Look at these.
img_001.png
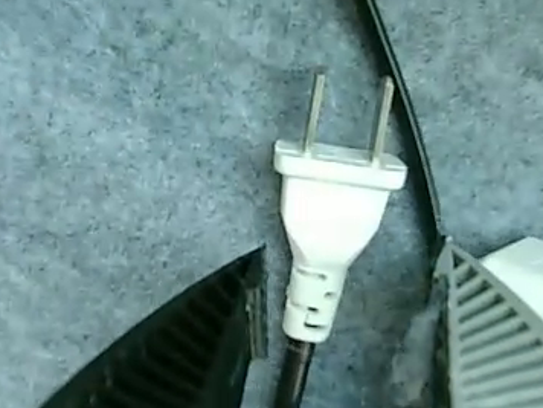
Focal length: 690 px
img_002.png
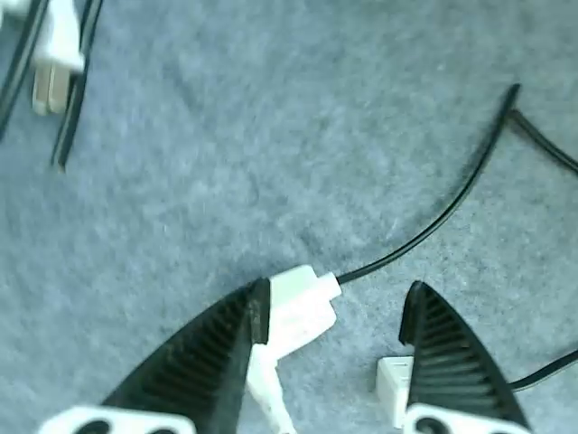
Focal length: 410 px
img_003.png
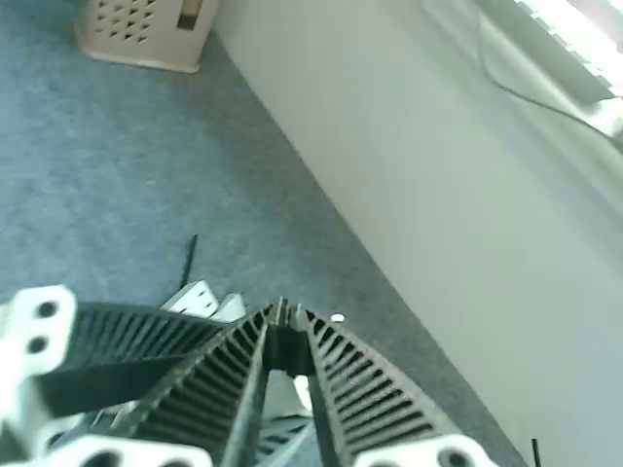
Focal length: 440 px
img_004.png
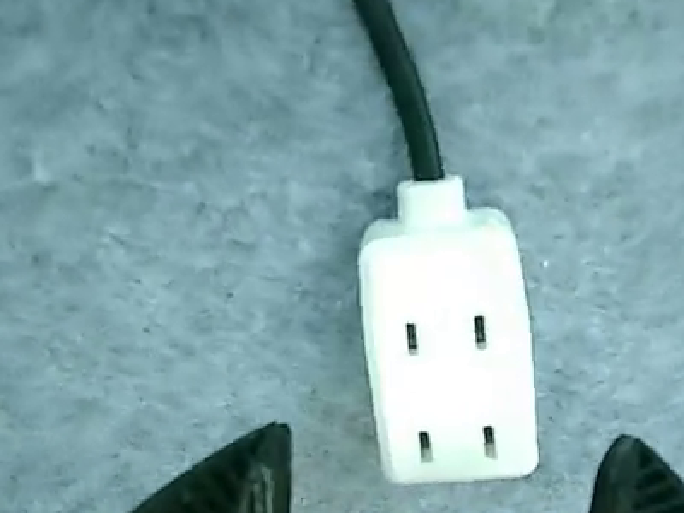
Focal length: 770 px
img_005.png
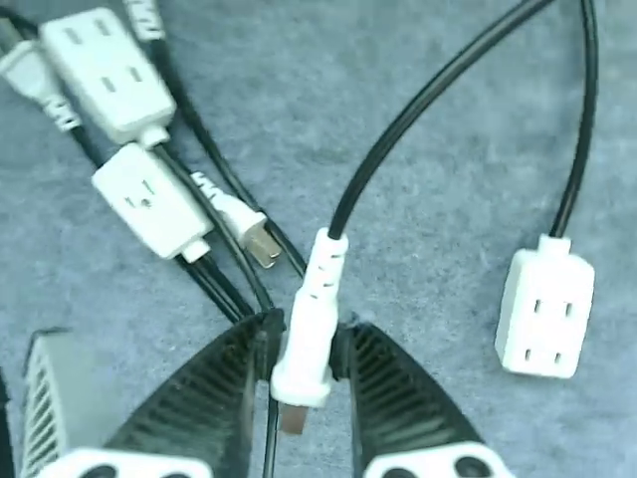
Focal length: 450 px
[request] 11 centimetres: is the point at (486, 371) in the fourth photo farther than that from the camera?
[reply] yes
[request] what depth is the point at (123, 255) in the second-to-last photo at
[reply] Its depth is about 16.2 centimetres.
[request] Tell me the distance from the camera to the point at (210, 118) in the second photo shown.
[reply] Approximately 17.8 centimetres.
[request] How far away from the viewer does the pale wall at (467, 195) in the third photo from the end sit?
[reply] Estimated at 42.4 centimetres.
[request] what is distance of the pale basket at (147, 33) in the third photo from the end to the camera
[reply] 51.5 centimetres.
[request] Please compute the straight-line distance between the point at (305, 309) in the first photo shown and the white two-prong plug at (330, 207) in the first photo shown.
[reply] Around 2.2 centimetres.
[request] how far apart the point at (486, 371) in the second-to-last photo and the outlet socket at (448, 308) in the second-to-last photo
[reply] approx 1.4 centimetres
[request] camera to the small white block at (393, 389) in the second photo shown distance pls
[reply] Approximately 18.0 centimetres.
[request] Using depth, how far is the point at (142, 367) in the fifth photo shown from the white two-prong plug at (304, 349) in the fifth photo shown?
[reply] 17.1 centimetres or so.
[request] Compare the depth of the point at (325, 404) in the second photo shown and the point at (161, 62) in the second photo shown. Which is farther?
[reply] That's the point at (325, 404) in the second photo shown.
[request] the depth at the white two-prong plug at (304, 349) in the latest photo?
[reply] The white two-prong plug at (304, 349) in the latest photo sits about 11.6 centimetres away.
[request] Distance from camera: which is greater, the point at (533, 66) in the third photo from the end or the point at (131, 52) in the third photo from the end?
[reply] Farther: the point at (131, 52) in the third photo from the end
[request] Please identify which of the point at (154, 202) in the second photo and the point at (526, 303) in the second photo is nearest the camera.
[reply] The closer one is the point at (154, 202) in the second photo.
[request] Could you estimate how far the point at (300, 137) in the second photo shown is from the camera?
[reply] 18.4 centimetres.
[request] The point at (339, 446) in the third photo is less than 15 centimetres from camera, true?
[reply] yes
